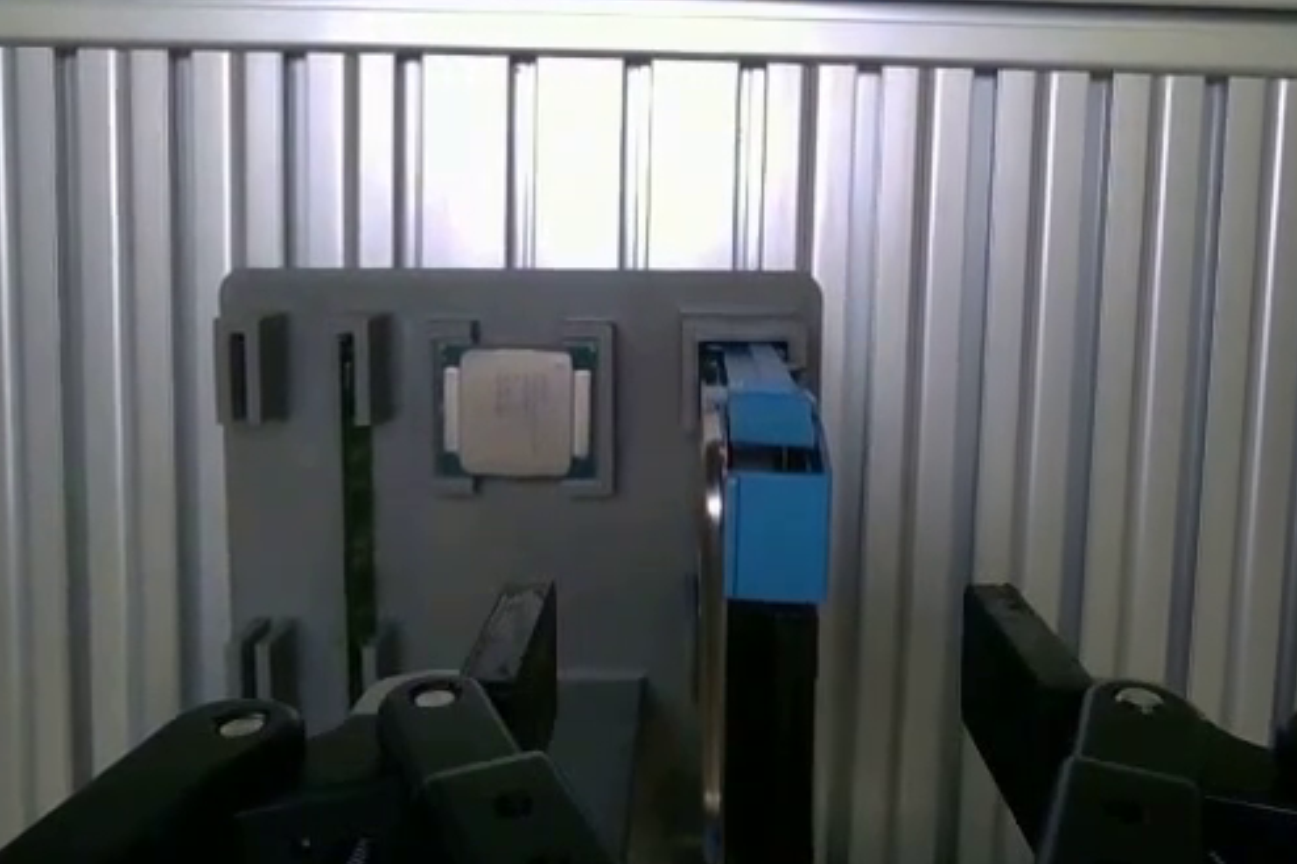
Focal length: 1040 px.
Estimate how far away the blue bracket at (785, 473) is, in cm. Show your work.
Physical size ≈ 2.0 cm
Edges: (727, 475), (827, 472)
Apparent size = √((827 - 727)² + (475 - 472)²) = 100 px
Distance from the camera = focal length · physical size / apparent size = 1040 · 2.0 / 100 = 20.8 cm
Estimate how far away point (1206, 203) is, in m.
0.361
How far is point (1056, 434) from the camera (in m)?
0.365
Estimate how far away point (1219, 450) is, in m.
0.365
